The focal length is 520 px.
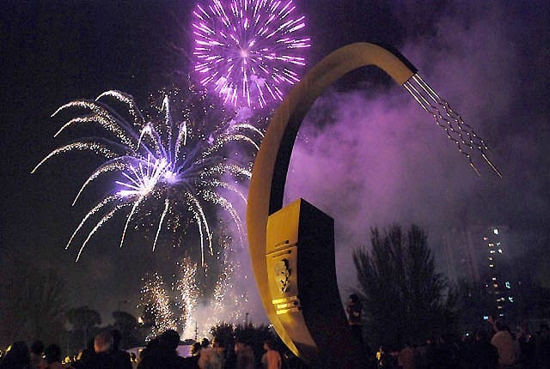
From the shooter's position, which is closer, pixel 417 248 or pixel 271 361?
pixel 271 361

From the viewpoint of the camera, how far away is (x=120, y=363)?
5527 mm

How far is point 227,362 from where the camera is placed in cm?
1082

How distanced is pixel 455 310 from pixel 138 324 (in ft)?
115

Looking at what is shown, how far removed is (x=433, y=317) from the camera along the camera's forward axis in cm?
3328

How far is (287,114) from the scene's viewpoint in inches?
455

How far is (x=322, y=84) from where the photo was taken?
1137 centimetres

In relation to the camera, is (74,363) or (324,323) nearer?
(74,363)

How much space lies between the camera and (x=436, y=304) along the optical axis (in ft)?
115

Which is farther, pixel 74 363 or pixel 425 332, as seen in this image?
pixel 425 332

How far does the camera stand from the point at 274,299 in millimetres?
9781

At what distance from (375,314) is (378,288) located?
1835 mm

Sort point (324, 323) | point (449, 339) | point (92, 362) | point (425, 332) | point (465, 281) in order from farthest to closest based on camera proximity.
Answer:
point (465, 281), point (425, 332), point (449, 339), point (324, 323), point (92, 362)

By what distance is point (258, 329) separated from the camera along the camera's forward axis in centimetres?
2772

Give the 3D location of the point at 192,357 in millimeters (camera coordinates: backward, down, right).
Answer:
(-5445, 1822, -873)

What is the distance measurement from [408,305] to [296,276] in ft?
92.9

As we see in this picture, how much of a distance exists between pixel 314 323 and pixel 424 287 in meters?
28.4

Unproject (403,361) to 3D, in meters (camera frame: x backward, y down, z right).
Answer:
(-9.74, 3.34, 2.42)

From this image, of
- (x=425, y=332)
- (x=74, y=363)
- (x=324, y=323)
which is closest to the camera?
(x=74, y=363)

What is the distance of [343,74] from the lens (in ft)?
36.3

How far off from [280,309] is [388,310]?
88.9ft

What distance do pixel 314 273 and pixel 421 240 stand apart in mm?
30033

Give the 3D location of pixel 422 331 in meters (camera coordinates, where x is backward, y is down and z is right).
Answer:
(-32.66, 9.30, 9.30)
